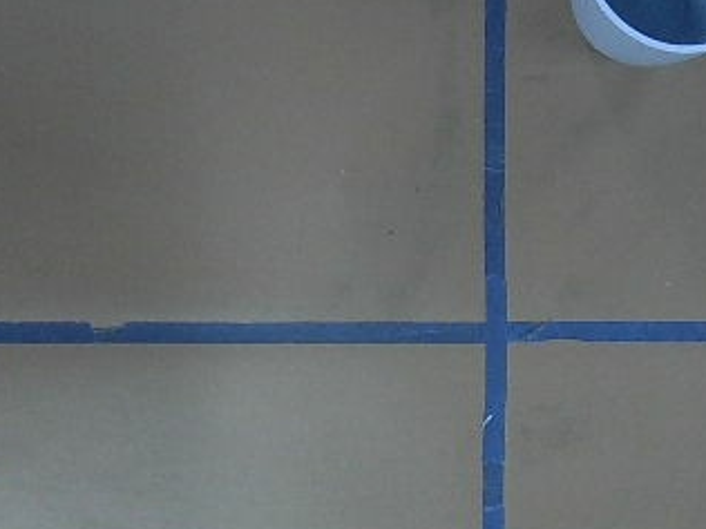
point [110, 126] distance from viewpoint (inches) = 19.4
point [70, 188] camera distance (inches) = 19.5
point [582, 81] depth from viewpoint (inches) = 18.7
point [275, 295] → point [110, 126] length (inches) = 4.3
